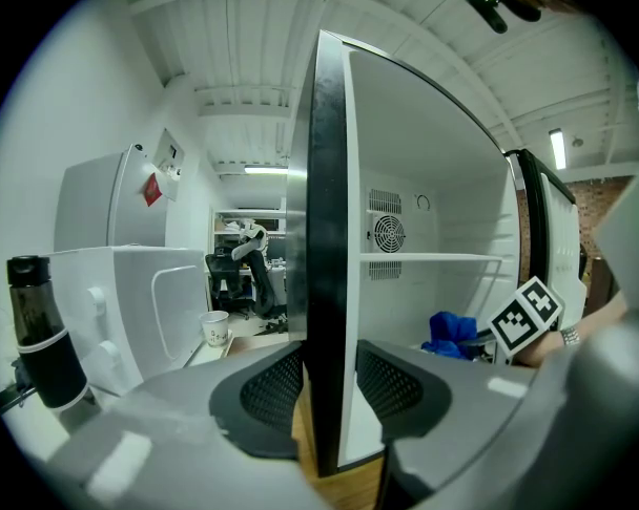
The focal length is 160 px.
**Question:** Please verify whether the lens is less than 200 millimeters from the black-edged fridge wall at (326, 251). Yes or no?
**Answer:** yes

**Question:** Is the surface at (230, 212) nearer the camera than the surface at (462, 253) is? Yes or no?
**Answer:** no

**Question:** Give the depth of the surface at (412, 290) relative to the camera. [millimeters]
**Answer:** About 351 millimeters from the camera.

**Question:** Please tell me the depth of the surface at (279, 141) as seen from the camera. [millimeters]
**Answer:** Roughly 2363 millimeters from the viewpoint.

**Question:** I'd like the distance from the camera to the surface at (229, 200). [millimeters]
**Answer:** Estimated at 3456 millimeters.

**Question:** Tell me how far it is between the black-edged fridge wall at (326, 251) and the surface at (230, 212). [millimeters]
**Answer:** roughly 3494 millimeters

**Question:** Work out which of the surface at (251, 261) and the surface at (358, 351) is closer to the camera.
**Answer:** The surface at (358, 351) is closer to the camera.

